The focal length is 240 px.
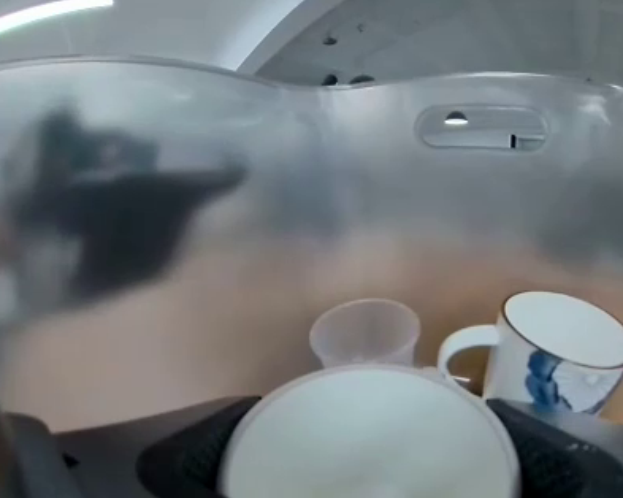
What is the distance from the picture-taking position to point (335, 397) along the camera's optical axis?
79 mm

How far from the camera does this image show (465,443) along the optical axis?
0.052m

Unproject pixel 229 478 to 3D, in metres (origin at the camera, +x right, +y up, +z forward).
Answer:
(-0.031, -0.071, 0.057)

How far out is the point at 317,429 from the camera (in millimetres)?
74

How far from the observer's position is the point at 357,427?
2.87 inches

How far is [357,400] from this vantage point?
7.7 cm

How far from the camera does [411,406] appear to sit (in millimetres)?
69

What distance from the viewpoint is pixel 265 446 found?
0.221 feet

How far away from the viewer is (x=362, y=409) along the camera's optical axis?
0.248ft
